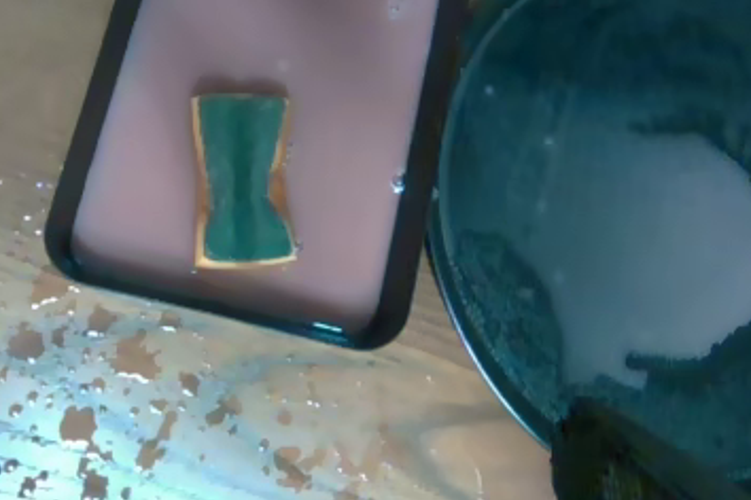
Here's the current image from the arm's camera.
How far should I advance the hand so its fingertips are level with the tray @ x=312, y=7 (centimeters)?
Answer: 34.3
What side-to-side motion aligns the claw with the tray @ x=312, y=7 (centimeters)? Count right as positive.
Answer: +2.2
